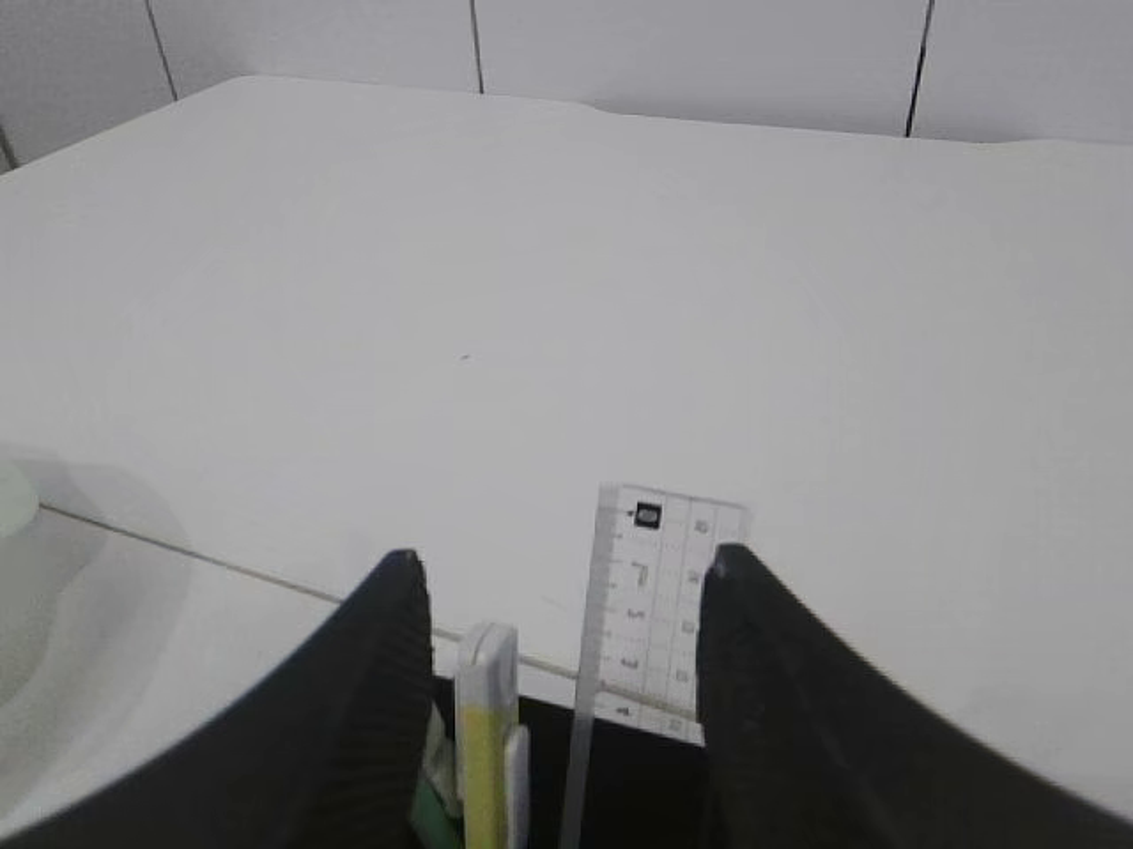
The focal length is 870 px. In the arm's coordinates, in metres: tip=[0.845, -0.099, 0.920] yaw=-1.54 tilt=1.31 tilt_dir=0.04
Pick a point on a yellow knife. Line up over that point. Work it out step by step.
Yellow knife: at (482, 710)
Where the gripper would land: (577, 839)
Offset right in the image ≈ -0.017 m
Offset up in the image ≈ 0.013 m
Image right, in the arm's axes = (cos(yaw), sin(yaw)) = (cos(-1.54), sin(-1.54)) = (0.031, -1.000)
Image up, in the arm's axes = (-sin(yaw), cos(yaw)) = (1.000, 0.031)
Move = offset right × image right + offset up × image up = -0.017 × (0.031, -1.000) + 0.013 × (1.000, 0.031) = (0.012, 0.017) m
Goal = tip + move = (0.845, -0.099) + (0.012, 0.017) = (0.857, -0.082) m
Distance to move = √(0.012² + 0.017²) = 0.021 m
Lined up before the move (within 0.02 m)? 0.021 ≥ 0.02, so no
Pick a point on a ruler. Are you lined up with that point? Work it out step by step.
Ruler: at (654, 611)
Where the gripper would land: (577, 839)
Offset right in the image ≈ 0.017 m
Offset up in the image ≈ 0.025 m
Image right, in the arm's axes = (cos(yaw), sin(yaw)) = (cos(-1.54), sin(-1.54)) = (0.031, -1.000)
Image up, in the arm's axes = (-sin(yaw), cos(yaw)) = (1.000, 0.031)
Move = offset right × image right + offset up × image up = 0.017 × (0.031, -1.000) + 0.025 × (1.000, 0.031) = (0.026, -0.016) m
Goal = tip + move = (0.845, -0.099) + (0.026, -0.016) = (0.871, -0.115) m
Distance to move = √(0.026² + (-0.016)²) = 0.031 m
Lined up (within 0.02 m)? 0.031 ≥ 0.02, so no
